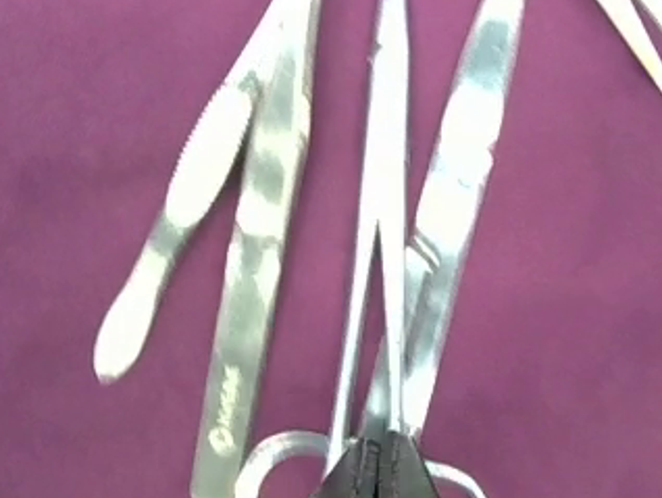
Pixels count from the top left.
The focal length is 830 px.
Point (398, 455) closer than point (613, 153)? yes
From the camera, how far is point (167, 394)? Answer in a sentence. The z-distance from the camera to point (167, 394) is 17.3 cm.
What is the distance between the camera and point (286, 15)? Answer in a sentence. The camera is separated from point (286, 15) by 16.1 cm.
